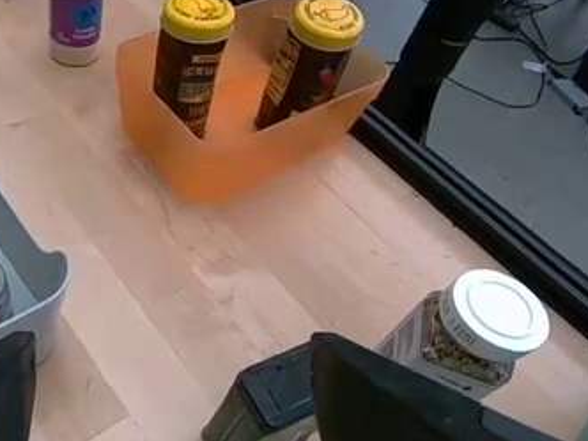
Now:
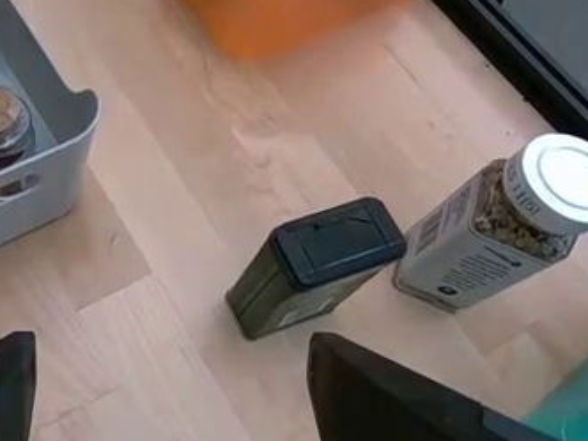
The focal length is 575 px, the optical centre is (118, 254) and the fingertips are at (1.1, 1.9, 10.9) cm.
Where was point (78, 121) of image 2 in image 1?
[50, 281]
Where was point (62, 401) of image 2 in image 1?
out of view
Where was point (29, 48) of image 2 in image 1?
[1, 210]
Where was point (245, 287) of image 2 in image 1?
[218, 426]
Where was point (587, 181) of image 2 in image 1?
[512, 312]
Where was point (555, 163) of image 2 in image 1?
[481, 297]
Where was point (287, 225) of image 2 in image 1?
[251, 369]
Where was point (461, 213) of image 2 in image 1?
[410, 342]
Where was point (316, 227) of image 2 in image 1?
[279, 368]
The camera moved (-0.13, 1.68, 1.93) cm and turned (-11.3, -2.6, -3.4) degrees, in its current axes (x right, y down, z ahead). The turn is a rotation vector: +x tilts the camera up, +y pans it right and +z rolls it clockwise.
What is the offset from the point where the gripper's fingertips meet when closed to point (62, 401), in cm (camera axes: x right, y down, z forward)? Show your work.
Same point in image 1: out of view, so can't triangulate
Estimated depth ≈ 29.0 cm
Right of the camera = (x − centre x) × depth ÷ focal length = (62 − 118) × 29.0 ÷ 575 = -2.8 cm
Down from the camera = (y − centre y) × depth ÷ focal length = (401 − 254) × 29.0 ÷ 575 = 7.4 cm
From the fingertips = (right, down, depth) − fingertips = (-2.8, 7.4, 29.0) − (1.1, 1.9, 10.9) = (-3.9, 5.5, 18.1) cm
Between the fingers? no
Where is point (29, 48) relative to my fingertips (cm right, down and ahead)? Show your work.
Same point in image 1: (1, 210)
Lens distortion: small
Corrected for the turn = (1, 210) rotated by (11.3, 2.6, 3.4) degrees = (31, 87)
Parallax in y = 87 − 48 = 39 px
Pixels from centre = 87 − 254 = -167 px
Depth = (focal length × move down − pixels from centre × move ahead) ÷ parallax = (575 × 1.68 − (-167) × 1.93) ÷ 39 = (966 − (-322.31)) ÷ 39 = 1288.31 ÷ 39 = 33.0 cm
Right of the camera = (x − centre x) × depth ÷ focal length = (29 − 118) × 33.0 ÷ 575 = -5.1 cm
Down from the camera = (y − centre y) × depth ÷ focal length = (48 − 254) × 33.0 ÷ 575 = -11.8 cm
From the fingertips = (right, down, depth) − fingertips = (-5.1, -11.8, 33.0) − (1.1, 1.9, 10.9) = (-6.2, -13.7, 22.1) cm
Between the fingers? no
